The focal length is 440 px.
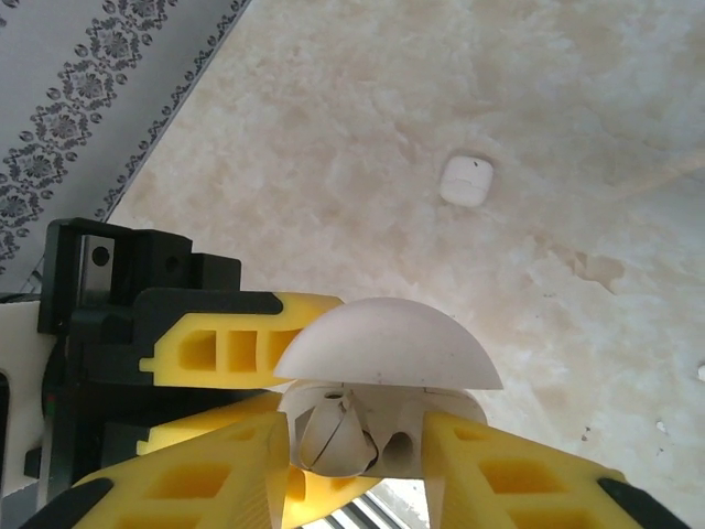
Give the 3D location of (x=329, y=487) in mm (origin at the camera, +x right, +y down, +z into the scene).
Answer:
(-6, 55, 108)

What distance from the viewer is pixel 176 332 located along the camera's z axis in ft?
0.365

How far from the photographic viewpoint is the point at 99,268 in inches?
5.14

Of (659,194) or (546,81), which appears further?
(546,81)

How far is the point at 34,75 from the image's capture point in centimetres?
48.0

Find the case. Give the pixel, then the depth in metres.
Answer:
(463, 407), 0.094 metres

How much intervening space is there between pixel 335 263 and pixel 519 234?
0.180m

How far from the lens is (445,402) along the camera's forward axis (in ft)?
0.307

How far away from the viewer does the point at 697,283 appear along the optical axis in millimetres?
338

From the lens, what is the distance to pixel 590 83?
0.393m

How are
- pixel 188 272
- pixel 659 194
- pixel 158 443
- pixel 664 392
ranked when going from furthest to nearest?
pixel 659 194
pixel 664 392
pixel 188 272
pixel 158 443

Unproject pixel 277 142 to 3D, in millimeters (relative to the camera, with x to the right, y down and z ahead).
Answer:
(-88, -146, 501)

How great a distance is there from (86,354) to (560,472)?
0.372 feet

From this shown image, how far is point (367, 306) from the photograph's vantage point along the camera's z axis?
0.289ft

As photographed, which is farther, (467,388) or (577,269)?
(577,269)

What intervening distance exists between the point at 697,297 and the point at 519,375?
14.9 cm

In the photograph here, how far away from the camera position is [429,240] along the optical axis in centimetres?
41.8

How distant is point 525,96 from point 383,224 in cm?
18.2
